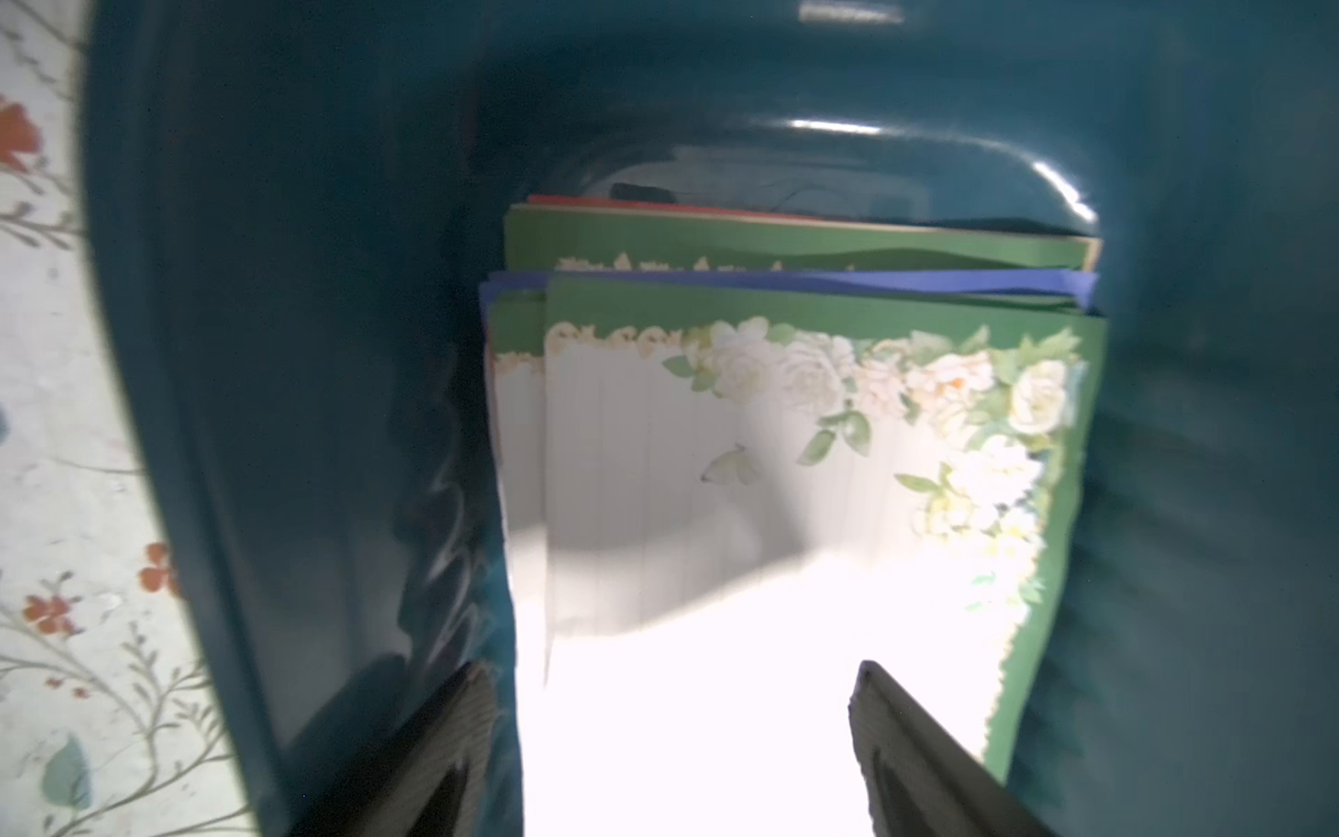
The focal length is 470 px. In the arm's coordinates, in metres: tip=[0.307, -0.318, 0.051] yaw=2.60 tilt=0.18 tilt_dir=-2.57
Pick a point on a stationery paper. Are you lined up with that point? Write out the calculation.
Stationery paper: pixel (797, 434)
Going straight down, the gripper lands at: (664, 629)
Error right in the picture ≈ 0.029 m
Error up in the picture ≈ 0.043 m
Picture right, in the arm's axes = (cos(yaw), sin(yaw)) = (cos(2.60), sin(2.60)) = (-0.857, 0.516)
Picture up, in the arm's axes = (-sin(yaw), cos(yaw)) = (-0.516, -0.857)
Move = error right * picture right + error up * picture up = 0.029 * (-0.857, 0.516) + 0.043 * (-0.516, -0.857) = (-0.047, -0.022) m
Target = tip + move = (0.307, -0.318) + (-0.047, -0.022) = (0.260, -0.340) m
Length of the move = sqrt((-0.047)^2 + (-0.022)^2) = 0.052 m
Lined up (within 0.02 m)? 0.052 >= 0.02, so no
